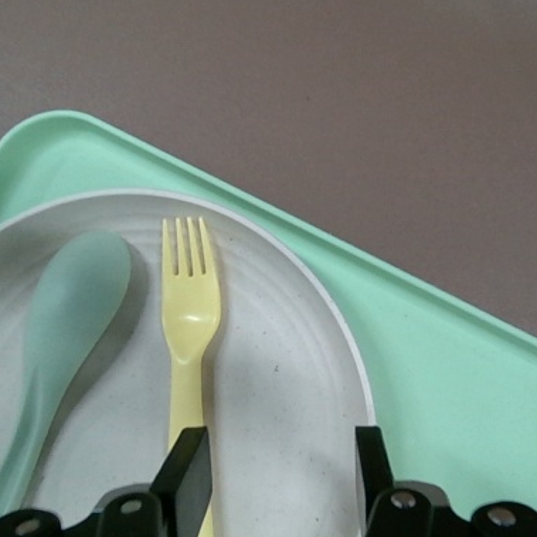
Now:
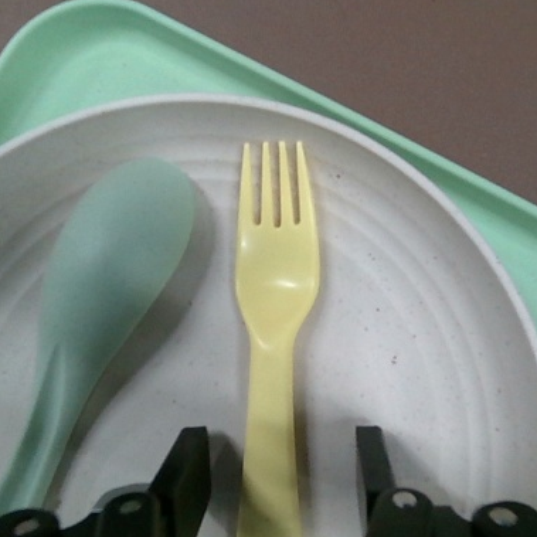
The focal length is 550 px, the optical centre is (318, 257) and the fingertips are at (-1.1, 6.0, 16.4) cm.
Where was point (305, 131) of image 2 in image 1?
[204, 211]
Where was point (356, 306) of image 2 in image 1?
[249, 331]
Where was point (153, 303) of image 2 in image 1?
[106, 333]
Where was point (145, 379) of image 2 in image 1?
[100, 387]
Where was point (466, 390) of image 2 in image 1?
[325, 388]
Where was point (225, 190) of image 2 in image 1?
[154, 250]
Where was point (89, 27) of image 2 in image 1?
[54, 130]
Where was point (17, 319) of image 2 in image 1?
[9, 348]
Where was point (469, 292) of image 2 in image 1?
[320, 320]
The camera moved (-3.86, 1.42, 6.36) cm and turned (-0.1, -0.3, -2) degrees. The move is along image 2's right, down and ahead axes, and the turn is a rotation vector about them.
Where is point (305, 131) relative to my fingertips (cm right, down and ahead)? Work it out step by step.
In image 1: (204, 211)
Lens distortion: small
With the camera's turn undone = (204, 211) rotated by (0.1, 0.3, 2) degrees = (209, 206)
Parallax in x = 209 - 305 = -96 px
Pixels from centre = 209 - 318 = -109 px
Depth = (focal length × move right - pixels from centre × move ahead) / parallax = (550 × (-3.86) - (-109) × 6.36) / (-96) = (-2123 - (-693.24)) / (-96) = -1429.76 / (-96) = 14.9 cm
Right of the camera = (x - centre x) × depth / focal length = (305 - 318) × 14.9 / 550 = -0.4 cm
Down from the camera = (y - centre y) × depth / focal length = (131 - 257) × 14.9 / 550 = -3.4 cm
From the fingertips = (right, down, depth) - fingertips = (-0.4, -3.4, 14.9) - (-1.1, 6.0, 16.4) = (0.7, -9.4, -1.5) cm
Between the fingers? no
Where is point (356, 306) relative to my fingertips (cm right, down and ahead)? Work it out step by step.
In image 1: (249, 331)
Lens distortion: small
With the camera's turn undone = (249, 331) rotated by (0.1, 0.3, 2) degrees = (249, 328)
Parallax in x = 249 - 356 = -107 px
Pixels from centre = 249 - 318 = -69 px
Depth = (focal length × move right - pixels from centre × move ahead) / parallax = (550 × (-3.86) - (-69) × 6.36) / (-107) = (-2123 - (-438.84)) / (-107) = -1684.16 / (-107) = 15.7 cm
Right of the camera = (x - centre x) × depth / focal length = (356 - 318) × 15.7 / 550 = 1.1 cm
Down from the camera = (y - centre y) × depth / focal length = (306 - 257) × 15.7 / 550 = 1.4 cm
From the fingertips = (right, down, depth) - fingertips = (1.1, 1.4, 15.7) - (-1.1, 6.0, 16.4) = (2.2, -4.6, -0.7) cm
Between the fingers? no
